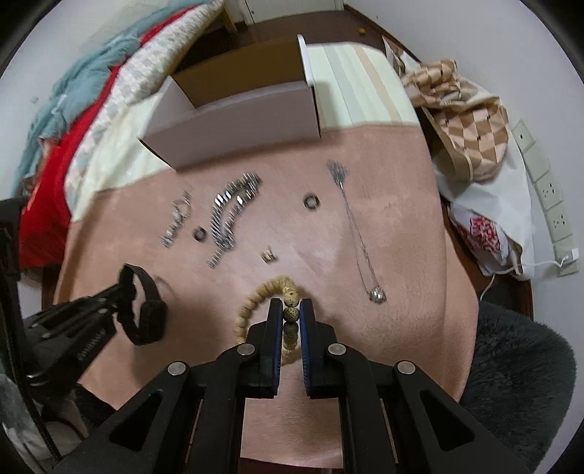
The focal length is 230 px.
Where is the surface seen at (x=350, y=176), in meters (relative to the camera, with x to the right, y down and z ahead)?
(0.053, -0.064, 0.189)

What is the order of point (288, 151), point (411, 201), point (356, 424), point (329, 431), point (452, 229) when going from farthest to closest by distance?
point (452, 229)
point (288, 151)
point (411, 201)
point (329, 431)
point (356, 424)

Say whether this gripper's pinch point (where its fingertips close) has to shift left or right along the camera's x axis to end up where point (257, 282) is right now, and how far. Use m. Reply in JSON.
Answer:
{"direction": "left", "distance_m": 0.028}

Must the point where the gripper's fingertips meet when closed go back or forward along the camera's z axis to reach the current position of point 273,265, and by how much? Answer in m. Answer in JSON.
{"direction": "forward", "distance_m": 0.053}

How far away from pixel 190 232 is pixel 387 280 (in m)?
0.18

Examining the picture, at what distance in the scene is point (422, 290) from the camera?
15.4cm

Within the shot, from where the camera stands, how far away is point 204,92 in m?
0.24

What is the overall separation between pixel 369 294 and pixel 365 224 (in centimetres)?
5.7

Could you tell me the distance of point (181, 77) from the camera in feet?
0.68

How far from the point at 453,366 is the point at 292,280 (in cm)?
16.3

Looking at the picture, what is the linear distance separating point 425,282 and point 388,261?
0.118ft

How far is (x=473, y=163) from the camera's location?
373mm

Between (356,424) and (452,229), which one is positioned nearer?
(356,424)

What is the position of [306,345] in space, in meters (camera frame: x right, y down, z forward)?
(0.006, 0.038, 0.082)

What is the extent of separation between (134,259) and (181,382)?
0.22 meters

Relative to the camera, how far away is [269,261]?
184 mm

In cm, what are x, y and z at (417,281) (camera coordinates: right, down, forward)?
(10.0, 2.6, 15.6)

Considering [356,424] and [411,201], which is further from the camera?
[411,201]

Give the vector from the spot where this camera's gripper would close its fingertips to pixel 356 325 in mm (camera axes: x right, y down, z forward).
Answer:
(49, 22, 28)

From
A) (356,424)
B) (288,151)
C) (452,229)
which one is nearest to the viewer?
(356,424)

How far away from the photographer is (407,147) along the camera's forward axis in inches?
7.30

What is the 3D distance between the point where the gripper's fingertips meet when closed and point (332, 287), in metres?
0.05

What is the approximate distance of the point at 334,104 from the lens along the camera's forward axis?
0.22 meters

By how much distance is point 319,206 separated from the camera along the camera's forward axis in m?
0.19

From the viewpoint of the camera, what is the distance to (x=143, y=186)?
9.65 inches

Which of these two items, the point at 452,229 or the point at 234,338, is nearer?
the point at 234,338

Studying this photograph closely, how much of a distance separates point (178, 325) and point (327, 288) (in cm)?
14.2
